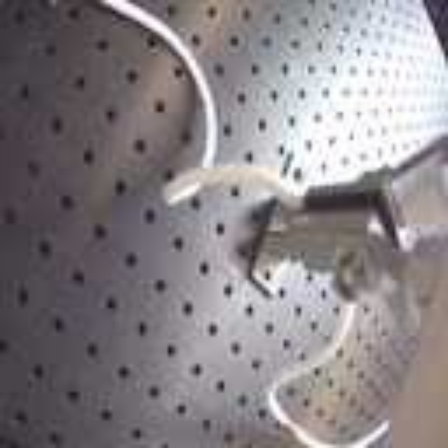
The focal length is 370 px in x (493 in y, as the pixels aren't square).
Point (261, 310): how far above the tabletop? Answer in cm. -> 0.0 centimeters.
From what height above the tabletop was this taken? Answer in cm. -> 22.0 centimeters.
